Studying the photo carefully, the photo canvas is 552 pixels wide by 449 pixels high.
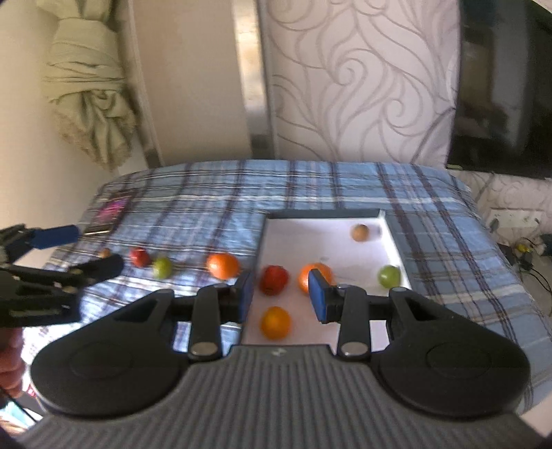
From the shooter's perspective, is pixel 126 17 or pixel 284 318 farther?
pixel 126 17

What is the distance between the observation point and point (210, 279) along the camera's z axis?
1.049ft

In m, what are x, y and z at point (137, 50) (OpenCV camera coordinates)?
(-0.378, -0.427, 0.500)

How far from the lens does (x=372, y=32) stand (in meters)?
0.467

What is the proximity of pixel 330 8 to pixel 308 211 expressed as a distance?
0.486m

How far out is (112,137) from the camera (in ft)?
1.848

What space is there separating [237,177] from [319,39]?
381mm

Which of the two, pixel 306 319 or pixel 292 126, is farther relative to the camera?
pixel 292 126

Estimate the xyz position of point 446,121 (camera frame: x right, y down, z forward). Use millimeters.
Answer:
(449, -246, 556)

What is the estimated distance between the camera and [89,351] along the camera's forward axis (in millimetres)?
44

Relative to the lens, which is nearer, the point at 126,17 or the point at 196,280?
the point at 196,280

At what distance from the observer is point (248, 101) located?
56.1 cm

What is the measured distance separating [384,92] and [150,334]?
666mm

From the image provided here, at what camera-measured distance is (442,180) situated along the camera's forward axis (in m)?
0.474

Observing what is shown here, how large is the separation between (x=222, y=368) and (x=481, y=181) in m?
0.876

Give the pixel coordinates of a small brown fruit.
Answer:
(104,252)

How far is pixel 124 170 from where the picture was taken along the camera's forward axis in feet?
2.258

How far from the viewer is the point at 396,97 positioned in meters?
0.554
